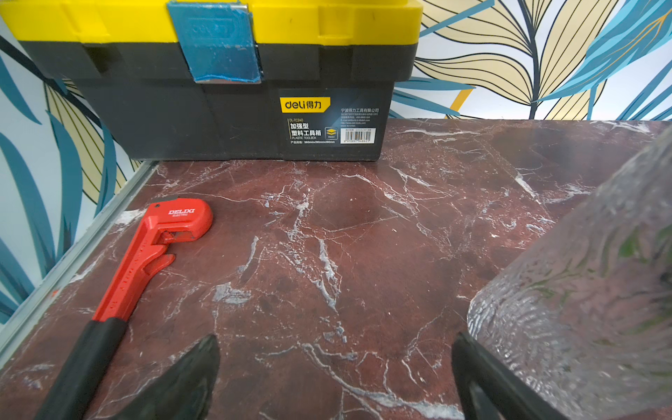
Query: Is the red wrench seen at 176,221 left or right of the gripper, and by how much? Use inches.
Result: To line the gripper up with the red wrench seen at 176,221, it needs to move 5.8 inches to the left.
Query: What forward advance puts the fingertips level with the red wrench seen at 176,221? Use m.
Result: Moving straight along its axis, the tool tip reaches the level of the red wrench seen at 176,221 after 0.128 meters.
